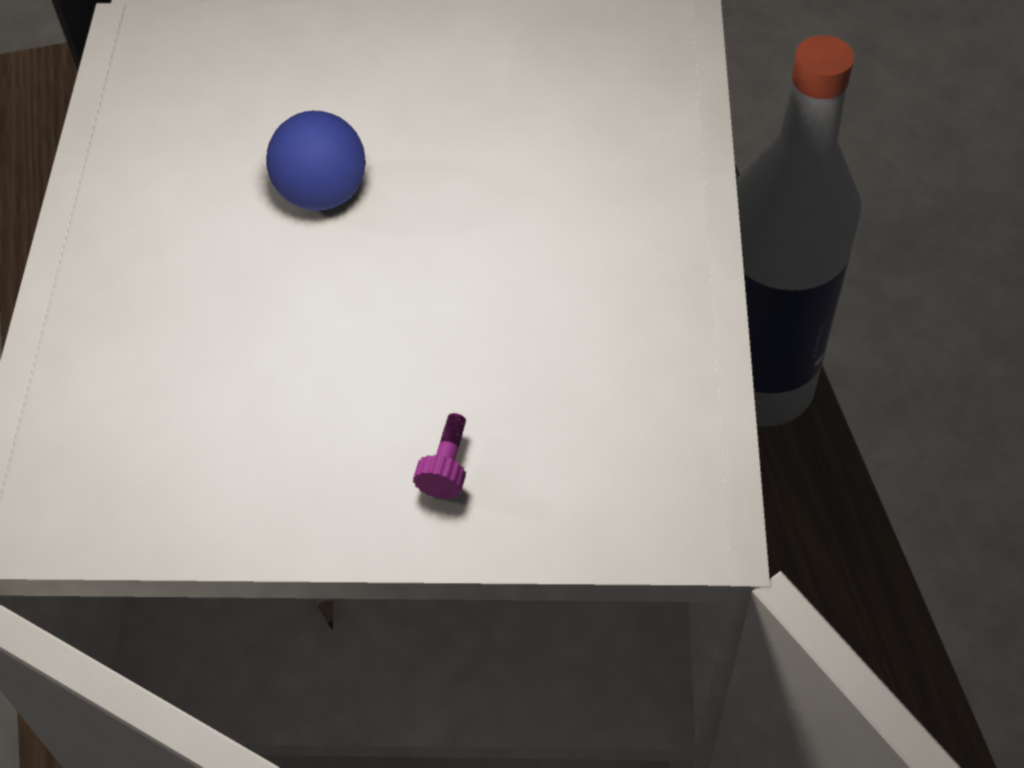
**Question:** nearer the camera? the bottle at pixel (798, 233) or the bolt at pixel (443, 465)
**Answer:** bolt

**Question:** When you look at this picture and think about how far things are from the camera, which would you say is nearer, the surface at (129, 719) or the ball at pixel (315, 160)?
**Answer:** surface at (129, 719)

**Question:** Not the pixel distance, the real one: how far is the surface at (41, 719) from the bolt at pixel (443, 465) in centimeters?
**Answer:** 20.7

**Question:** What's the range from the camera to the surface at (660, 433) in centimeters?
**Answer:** 57.5

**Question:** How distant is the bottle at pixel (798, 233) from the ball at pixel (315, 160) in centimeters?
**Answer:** 33.1

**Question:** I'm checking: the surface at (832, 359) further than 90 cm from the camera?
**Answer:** yes

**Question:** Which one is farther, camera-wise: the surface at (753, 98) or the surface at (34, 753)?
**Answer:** surface at (753, 98)

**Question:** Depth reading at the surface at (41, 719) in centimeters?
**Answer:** 60.2

